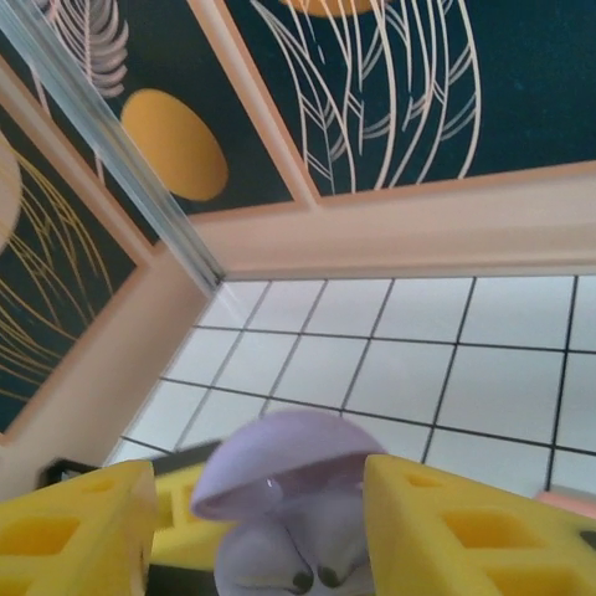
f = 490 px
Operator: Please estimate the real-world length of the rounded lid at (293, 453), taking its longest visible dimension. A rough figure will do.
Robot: 4 cm
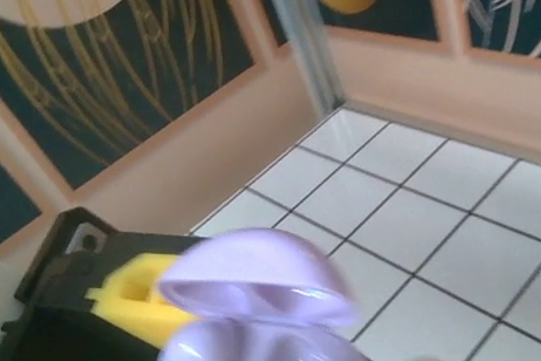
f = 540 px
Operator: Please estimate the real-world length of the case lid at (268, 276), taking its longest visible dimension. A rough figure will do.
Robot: 4 cm
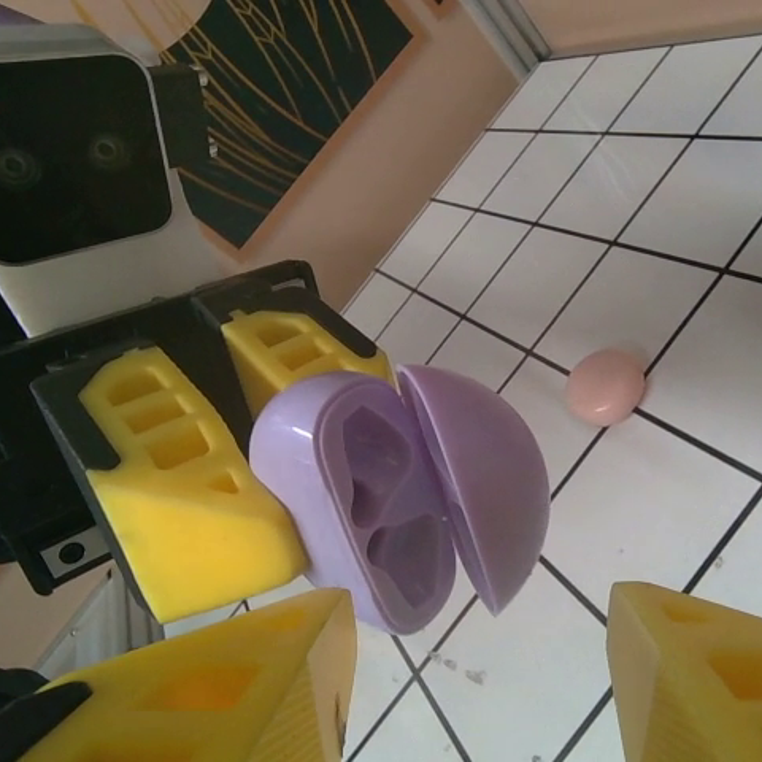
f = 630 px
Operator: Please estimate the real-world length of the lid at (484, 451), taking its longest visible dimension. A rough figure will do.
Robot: 4 cm
